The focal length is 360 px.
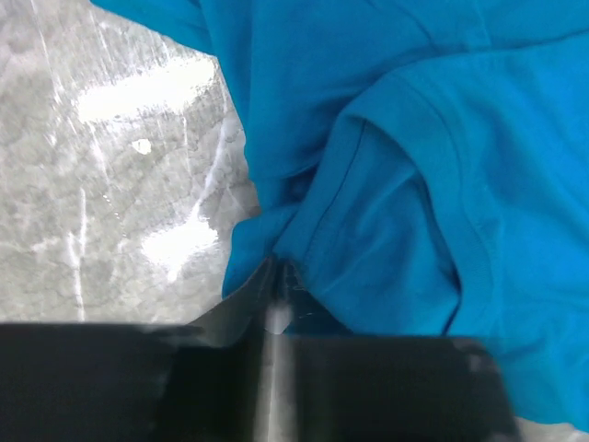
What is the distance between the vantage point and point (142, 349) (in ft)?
0.11

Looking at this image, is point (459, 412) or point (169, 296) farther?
point (169, 296)

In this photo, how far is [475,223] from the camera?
0.17 metres

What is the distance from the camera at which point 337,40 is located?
0.14 m

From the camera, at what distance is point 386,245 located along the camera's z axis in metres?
0.17

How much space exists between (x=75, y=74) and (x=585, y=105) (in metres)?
0.22

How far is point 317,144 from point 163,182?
0.229 ft

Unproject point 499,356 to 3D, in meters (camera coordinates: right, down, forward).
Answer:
(0.126, 0.081, 0.217)

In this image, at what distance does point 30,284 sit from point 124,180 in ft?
0.24

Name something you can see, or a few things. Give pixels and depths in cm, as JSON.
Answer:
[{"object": "teal cloth", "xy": [442, 138], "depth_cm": 15.1}]

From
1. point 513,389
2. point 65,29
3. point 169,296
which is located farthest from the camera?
point 513,389

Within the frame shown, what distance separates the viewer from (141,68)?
0.14m

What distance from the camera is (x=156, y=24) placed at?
13.4 centimetres

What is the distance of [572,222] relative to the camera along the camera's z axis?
0.596ft

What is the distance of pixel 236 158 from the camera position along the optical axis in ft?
0.52

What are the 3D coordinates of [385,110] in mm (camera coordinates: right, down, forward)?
(36, -45, 141)

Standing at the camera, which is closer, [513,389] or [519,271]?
[519,271]

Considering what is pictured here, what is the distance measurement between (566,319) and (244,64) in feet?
0.75
